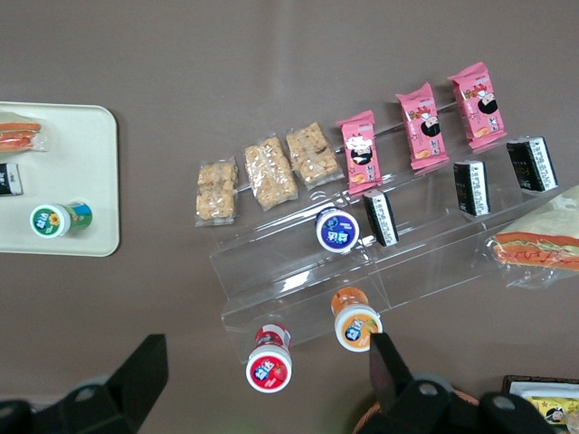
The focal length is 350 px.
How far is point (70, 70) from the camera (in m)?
0.594
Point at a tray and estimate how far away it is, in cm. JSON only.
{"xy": [77, 171], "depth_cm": 61.6}
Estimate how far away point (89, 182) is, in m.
0.618
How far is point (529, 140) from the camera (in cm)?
46.9
